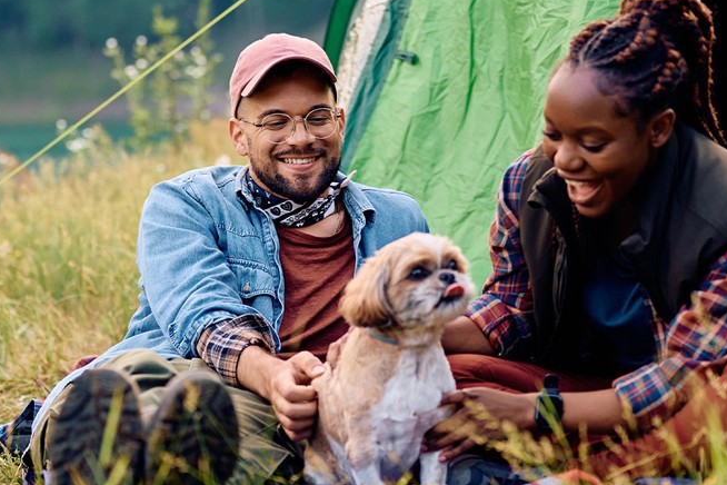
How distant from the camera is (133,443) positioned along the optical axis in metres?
2.37

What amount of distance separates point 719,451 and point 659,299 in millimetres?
598

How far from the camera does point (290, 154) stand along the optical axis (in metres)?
3.24

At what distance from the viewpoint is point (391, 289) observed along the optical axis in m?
2.63

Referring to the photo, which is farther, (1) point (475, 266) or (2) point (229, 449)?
(1) point (475, 266)

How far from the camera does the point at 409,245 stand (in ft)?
8.77

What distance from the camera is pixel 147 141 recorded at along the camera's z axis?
808cm

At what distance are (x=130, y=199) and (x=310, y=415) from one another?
11.8 ft

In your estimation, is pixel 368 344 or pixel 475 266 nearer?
pixel 368 344

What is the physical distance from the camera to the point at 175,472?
2.39 m

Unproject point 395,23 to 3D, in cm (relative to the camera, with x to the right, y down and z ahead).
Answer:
(14, -94, 507)

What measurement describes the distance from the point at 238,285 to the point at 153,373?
50 centimetres

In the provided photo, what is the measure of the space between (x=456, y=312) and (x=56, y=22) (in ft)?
93.9

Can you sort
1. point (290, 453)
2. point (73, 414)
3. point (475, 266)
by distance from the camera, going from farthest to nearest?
point (475, 266) > point (290, 453) > point (73, 414)

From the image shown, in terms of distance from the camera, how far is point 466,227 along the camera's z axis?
15.2 ft

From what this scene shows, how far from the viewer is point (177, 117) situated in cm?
814

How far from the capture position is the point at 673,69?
280 centimetres

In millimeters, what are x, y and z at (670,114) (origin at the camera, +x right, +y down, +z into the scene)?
(736, -307, 2799)

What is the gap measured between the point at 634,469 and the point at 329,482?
744 millimetres

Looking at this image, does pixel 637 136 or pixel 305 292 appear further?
pixel 305 292

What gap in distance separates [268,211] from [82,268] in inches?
81.3

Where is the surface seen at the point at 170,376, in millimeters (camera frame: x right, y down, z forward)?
(-459, 319, 2818)

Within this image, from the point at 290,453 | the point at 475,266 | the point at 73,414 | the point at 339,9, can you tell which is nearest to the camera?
the point at 73,414
